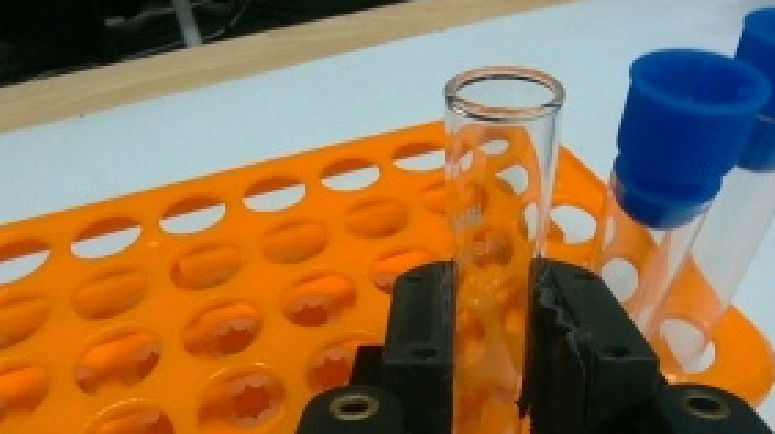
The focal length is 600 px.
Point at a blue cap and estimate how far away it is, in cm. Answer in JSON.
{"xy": [696, 94], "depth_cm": 7.4}
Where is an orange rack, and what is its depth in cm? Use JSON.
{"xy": [103, 341], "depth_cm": 13.4}
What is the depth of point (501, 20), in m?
0.36
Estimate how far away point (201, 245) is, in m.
0.15
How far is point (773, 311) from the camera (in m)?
0.20
